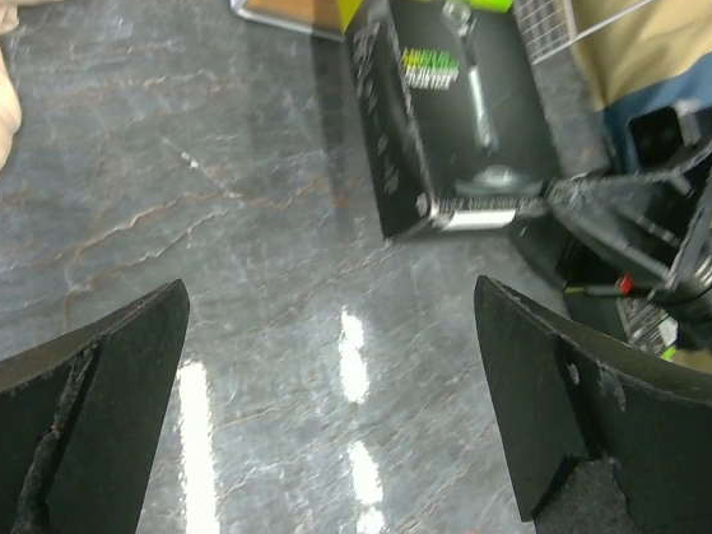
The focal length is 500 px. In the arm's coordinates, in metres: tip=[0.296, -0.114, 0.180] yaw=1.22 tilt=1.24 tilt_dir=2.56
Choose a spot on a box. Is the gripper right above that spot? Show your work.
Box: at (462, 157)
Where the gripper would land: (173, 333)
Error right in the image: about 0.109 m
Error up in the image: about 0.087 m
Image right, in the arm's axes = (cos(yaw), sin(yaw)) = (cos(1.22), sin(1.22)) = (0.344, 0.939)
Image up, in the arm's axes = (-sin(yaw), cos(yaw)) = (-0.939, 0.344)
Move = error right * image right + error up * image up = 0.109 * (0.344, 0.939) + 0.087 * (-0.939, 0.344) = (-0.044, 0.132) m
New position = tip + move = (0.296, -0.114) + (-0.044, 0.132) = (0.252, 0.018) m
Length of the move = sqrt((-0.044)^2 + 0.132^2) = 0.139 m
Lined up (within 0.02 m)? 0.139 >= 0.02, so no
